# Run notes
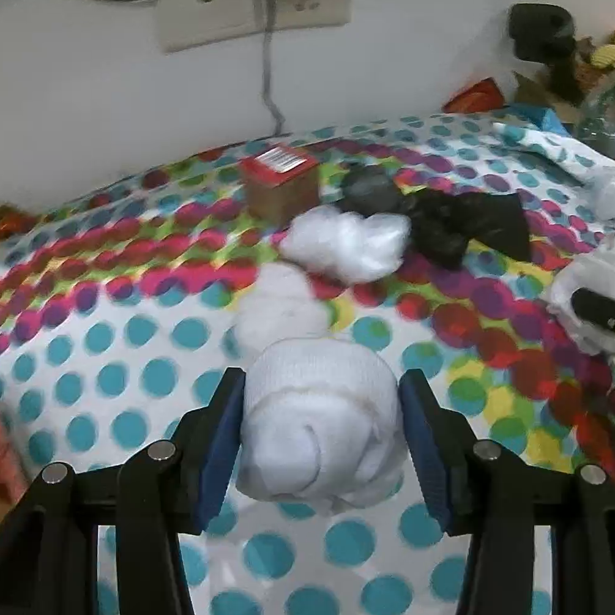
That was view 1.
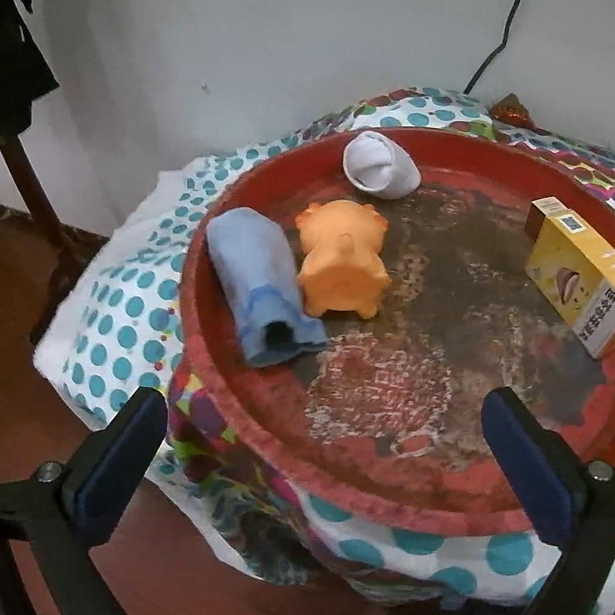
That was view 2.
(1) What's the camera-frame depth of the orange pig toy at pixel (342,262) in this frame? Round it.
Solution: 20 centimetres
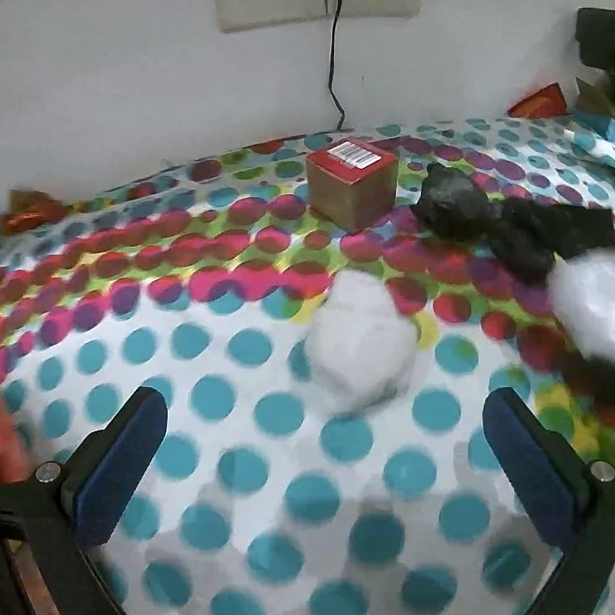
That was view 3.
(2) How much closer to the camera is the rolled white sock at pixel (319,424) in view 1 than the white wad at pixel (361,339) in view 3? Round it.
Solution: 8 centimetres
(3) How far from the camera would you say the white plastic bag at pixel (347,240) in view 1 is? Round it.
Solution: 23 centimetres
